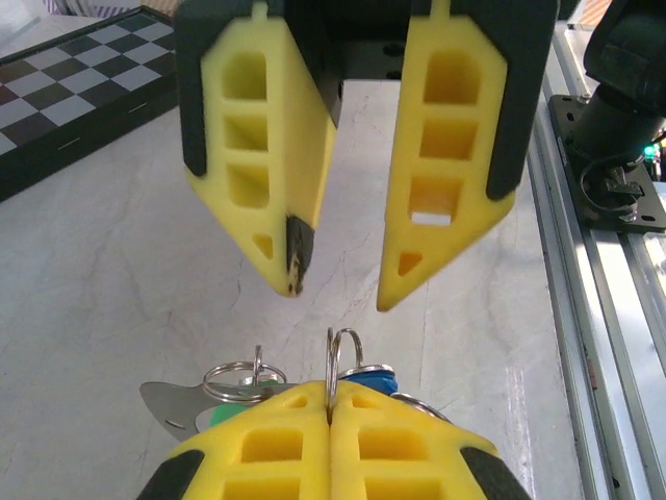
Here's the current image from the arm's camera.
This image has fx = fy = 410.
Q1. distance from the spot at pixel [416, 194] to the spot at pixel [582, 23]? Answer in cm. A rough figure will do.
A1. 69 cm.

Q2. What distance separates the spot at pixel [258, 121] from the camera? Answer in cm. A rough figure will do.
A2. 9 cm.

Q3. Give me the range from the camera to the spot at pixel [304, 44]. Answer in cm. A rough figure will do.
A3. 10 cm.

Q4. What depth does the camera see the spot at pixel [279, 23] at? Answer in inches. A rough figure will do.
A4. 3 in.

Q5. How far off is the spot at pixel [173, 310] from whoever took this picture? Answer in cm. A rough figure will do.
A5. 31 cm.

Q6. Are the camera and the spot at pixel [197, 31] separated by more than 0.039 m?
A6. Yes.

